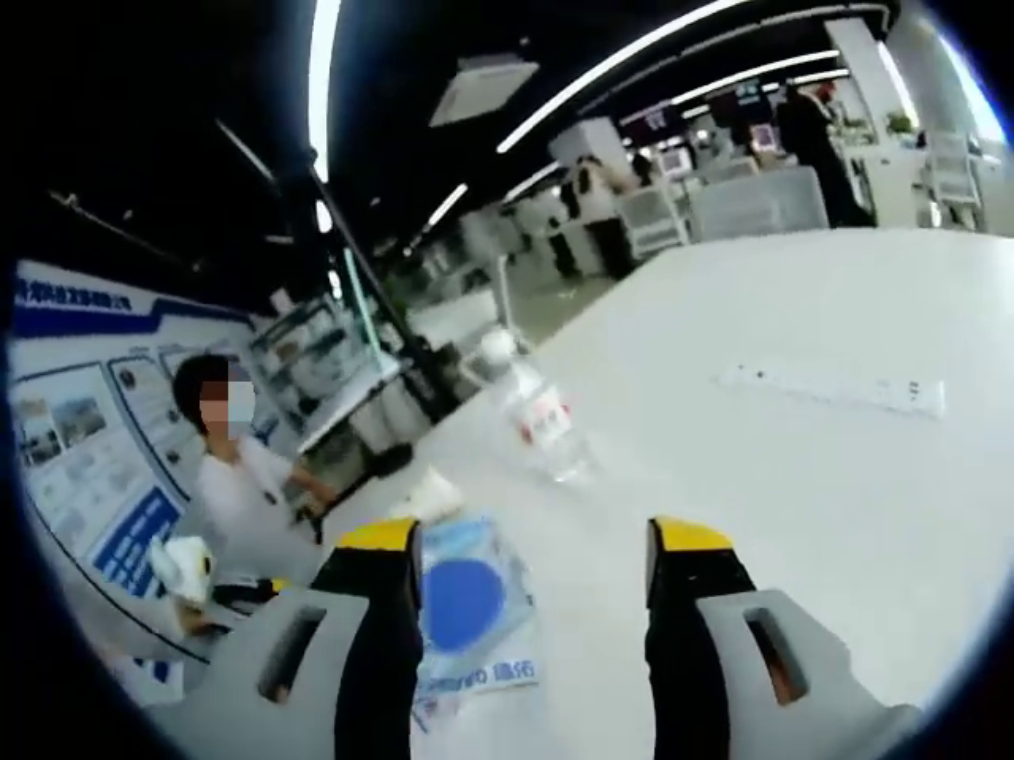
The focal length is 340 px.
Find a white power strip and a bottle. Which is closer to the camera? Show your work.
White power strip: at (800, 380), depth: about 27.0 cm
Bottle: at (533, 404), depth: about 30.5 cm
Depths: 27.0 < 30.5
Answer: white power strip
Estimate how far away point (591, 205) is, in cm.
300.8
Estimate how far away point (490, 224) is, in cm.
416.3
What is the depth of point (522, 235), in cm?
422.5
